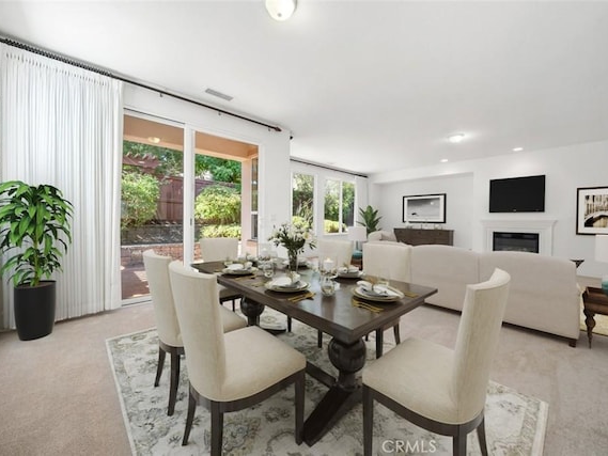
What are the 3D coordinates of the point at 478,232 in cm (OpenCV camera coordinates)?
(435, 10, 663)

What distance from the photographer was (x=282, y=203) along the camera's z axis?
4.72 m

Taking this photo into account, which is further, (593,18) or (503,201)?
(503,201)

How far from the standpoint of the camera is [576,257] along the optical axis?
5.42m

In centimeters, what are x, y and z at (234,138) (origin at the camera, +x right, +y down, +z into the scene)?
(-108, -139, 409)

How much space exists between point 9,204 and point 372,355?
11.1ft

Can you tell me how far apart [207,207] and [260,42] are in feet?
7.88

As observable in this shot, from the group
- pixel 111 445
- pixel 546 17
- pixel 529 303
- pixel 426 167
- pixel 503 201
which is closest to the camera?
pixel 111 445

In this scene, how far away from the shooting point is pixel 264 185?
4.47 metres

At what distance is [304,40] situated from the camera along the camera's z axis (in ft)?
7.77

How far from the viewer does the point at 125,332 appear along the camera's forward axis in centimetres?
259

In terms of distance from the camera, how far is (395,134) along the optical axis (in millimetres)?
4921

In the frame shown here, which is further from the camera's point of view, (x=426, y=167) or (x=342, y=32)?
(x=426, y=167)

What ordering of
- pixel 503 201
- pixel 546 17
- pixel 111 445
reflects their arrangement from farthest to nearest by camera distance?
pixel 503 201, pixel 546 17, pixel 111 445

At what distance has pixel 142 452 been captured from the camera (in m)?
1.30

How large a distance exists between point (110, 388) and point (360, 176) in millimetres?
8034

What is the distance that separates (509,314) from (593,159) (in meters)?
4.88

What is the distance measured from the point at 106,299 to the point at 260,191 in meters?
2.55

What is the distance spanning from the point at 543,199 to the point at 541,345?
4810mm

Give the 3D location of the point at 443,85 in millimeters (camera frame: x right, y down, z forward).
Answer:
(1666, -1696, 3157)

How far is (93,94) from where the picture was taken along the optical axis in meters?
2.89

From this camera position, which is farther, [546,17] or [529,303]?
[529,303]

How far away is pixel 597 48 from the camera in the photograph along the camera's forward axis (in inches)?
96.1
